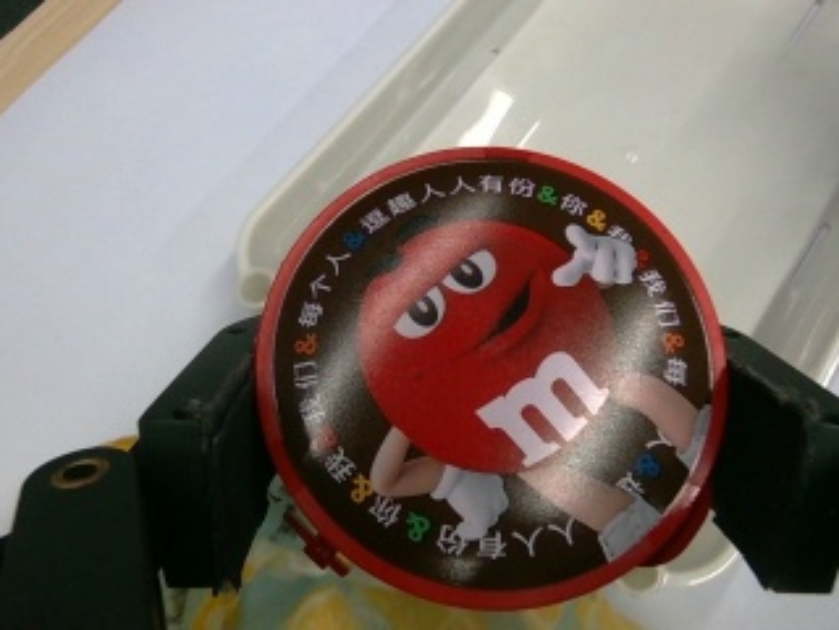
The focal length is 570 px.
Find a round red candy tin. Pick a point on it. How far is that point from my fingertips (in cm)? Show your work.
Where the fingertips would meet: at (473, 353), depth ≈ 11.4 cm
Round red candy tin: at (491, 360), depth ≈ 7.6 cm
Ahead = object depth - fingertip depth = 7.6 - 11.4 = -3.8 cm
Right of the fingertips ≈ -0.1 cm
Down from the fingertips ≈ -0.1 cm
Straight-line distance = √(ahead² + right² + down²) = √((-3.8)² + (-0.1)² + (-0.1)²) = 3.8 cm
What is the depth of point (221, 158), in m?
0.283
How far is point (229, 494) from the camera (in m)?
0.071
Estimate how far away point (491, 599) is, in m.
0.070
